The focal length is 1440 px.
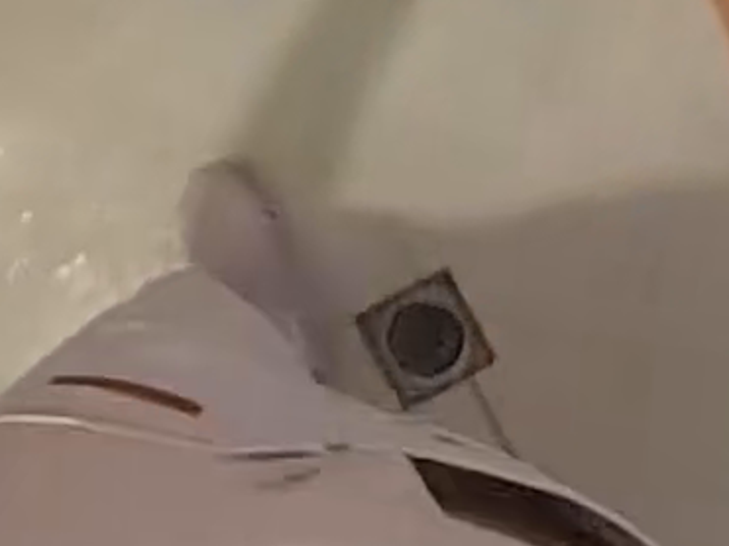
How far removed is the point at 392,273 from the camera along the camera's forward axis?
1.398 meters

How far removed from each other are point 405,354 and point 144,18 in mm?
397

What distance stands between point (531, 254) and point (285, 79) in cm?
28.4

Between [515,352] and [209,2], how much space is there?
43.5cm

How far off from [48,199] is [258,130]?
0.678 feet

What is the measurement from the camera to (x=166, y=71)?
136.1 cm

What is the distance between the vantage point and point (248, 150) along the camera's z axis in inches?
54.49

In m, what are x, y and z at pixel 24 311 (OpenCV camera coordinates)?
(-0.319, 0.037, 1.369)

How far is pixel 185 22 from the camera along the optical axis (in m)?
1.348

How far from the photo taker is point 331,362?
137.8 cm

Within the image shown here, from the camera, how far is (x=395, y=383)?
138.6 cm

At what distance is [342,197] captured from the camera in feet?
4.564

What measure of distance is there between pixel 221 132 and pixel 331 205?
125 millimetres

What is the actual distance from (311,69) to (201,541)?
1010 millimetres

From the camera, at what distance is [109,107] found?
53.46 inches

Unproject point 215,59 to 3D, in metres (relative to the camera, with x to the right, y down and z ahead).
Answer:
(-0.138, -0.198, 1.360)

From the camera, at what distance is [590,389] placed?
1335 mm

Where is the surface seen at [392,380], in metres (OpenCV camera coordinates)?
(0.027, 0.104, 1.386)
